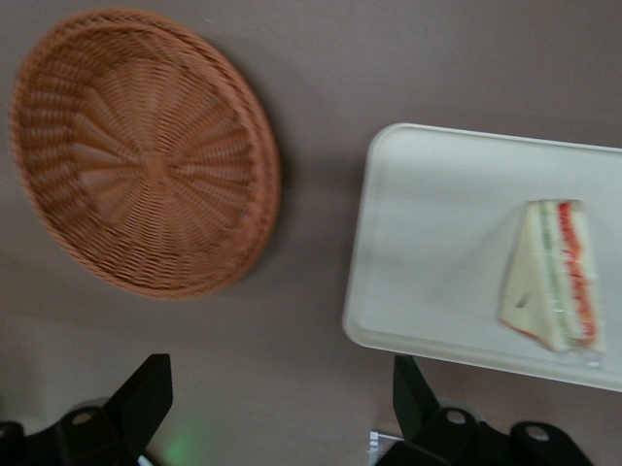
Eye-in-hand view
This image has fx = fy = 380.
- distance from camera to the basket at column 146, row 156: 0.423 m
- true distance the tray at column 456, row 194 to the sandwich at column 554, row 277: 0.118 m
- measured depth of the tray at column 456, row 194: 0.390 m
- the sandwich at column 554, row 277 distance to camera: 0.339 m
- straight-line distance the basket at column 146, row 156 to pixel column 351, row 223: 0.243 m
